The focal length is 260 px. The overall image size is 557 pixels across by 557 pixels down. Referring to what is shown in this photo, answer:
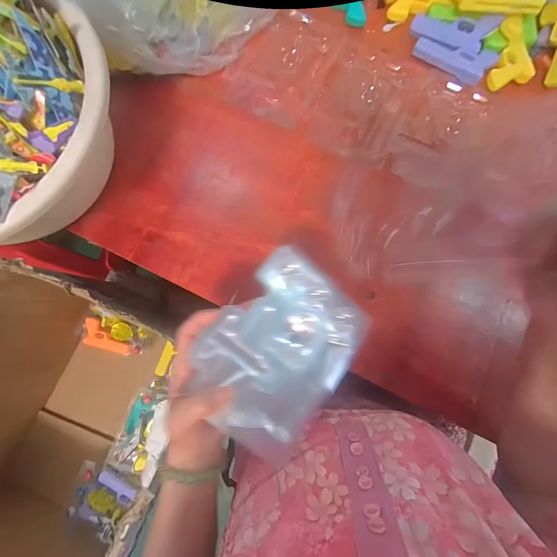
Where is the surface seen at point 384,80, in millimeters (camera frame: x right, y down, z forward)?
(154, -286, 383)

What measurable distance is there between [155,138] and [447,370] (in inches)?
20.08

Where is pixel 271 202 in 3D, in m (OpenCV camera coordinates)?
(-0.010, -0.106, 0.368)

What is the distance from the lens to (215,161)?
0.382 meters

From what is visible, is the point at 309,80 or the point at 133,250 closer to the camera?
the point at 133,250

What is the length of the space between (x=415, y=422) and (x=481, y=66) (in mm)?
497

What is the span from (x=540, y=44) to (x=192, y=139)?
0.538 meters

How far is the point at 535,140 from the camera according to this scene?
394 millimetres

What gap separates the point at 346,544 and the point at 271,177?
38.6 centimetres

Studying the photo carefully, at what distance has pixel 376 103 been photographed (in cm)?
38.2

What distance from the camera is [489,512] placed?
0.692ft

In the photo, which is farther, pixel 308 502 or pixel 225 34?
pixel 225 34

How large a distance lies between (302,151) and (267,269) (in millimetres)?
203

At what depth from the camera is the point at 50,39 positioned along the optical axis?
26.0cm

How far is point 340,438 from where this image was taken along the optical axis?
0.288 m

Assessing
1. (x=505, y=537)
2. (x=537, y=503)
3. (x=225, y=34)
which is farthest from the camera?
(x=225, y=34)

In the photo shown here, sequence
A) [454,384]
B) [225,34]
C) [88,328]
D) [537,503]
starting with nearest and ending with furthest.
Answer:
1. [537,503]
2. [454,384]
3. [225,34]
4. [88,328]

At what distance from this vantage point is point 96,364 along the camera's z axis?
0.750 m

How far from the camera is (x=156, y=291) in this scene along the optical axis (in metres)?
0.686

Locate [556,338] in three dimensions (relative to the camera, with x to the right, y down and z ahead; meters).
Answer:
(0.211, 0.045, 0.202)

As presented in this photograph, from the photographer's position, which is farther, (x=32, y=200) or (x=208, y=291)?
(x=208, y=291)

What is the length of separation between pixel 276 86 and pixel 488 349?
464 millimetres

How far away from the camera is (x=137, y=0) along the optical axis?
29.0cm
